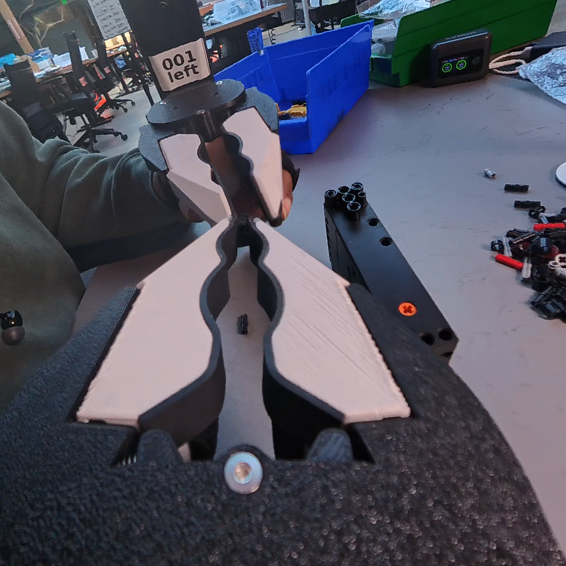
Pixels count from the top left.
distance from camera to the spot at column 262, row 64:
0.621 m
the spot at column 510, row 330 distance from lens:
0.211 m
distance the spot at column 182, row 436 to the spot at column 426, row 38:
0.658 m
